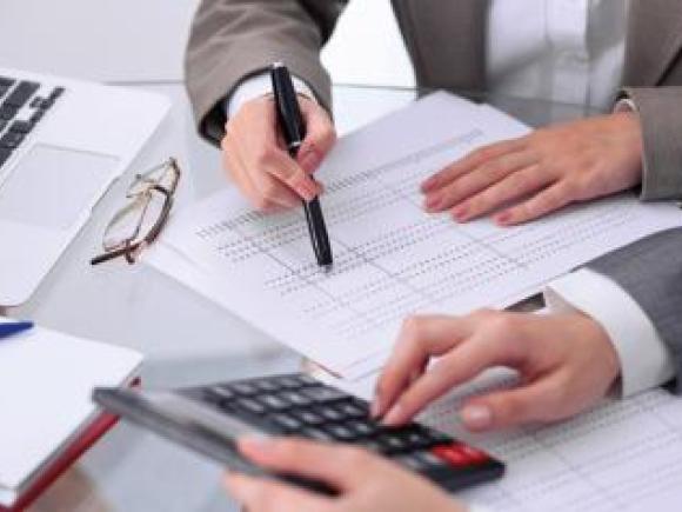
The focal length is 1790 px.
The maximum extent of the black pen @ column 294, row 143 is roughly 13.9cm.
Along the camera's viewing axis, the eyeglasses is 120.5cm out.
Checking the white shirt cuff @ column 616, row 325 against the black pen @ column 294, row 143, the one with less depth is the white shirt cuff.
